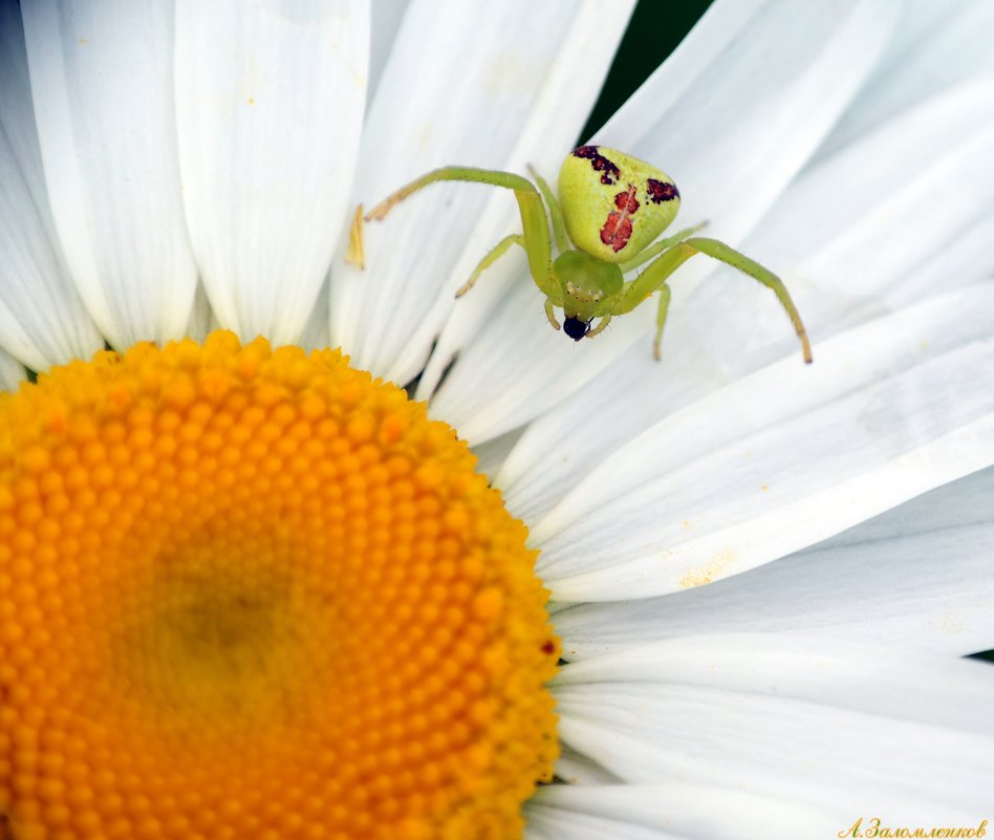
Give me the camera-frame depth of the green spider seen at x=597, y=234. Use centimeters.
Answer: About 5.2 centimeters
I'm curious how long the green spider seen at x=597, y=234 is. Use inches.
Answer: About 0.5 inches
